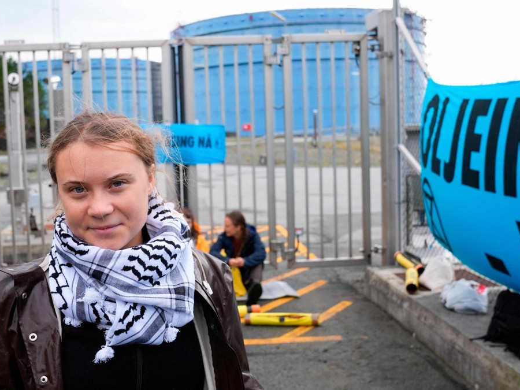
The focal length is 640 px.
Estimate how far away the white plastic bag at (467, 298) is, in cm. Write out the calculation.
Edge pixels: (439, 296), (488, 296)
Physical size ≈ 36.4 cm
Size in pixels = 488 − 439 = 49 px
Distance = focal length × physical size ÷ size in pixels = 640 × 36.4 ÷ 49 = 475.4 cm
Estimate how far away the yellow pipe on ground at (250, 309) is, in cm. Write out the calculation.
Edge pixels: (238, 311), (260, 307)
Physical size ≈ 21.9 cm
Size in pixels = √((260 − 238)² + (311 − 307)²) = 22 px
Distance = focal length × physical size ÷ size in pixels = 640 × 21.9 ÷ 22 = 637.1 cm
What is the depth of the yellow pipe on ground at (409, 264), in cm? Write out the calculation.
Edge pixels: (394, 256), (424, 268)
Physical size ≈ 33.2 cm
Size in pixels = √((424 − 394)² + (268 − 256)²) = 32 px
Distance = focal length × physical size ÷ size in pixels = 640 × 33.2 ÷ 32 = 664.0 cm
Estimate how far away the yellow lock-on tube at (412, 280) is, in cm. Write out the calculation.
Edge pixels: (412, 267), (411, 294)
Physical size ≈ 23.3 cm
Size in pixels = √((412 − 411)² + (294 − 267)²) = 27 px
Distance = focal length × physical size ÷ size in pixels = 640 × 23.3 ÷ 27 = 552.3 cm
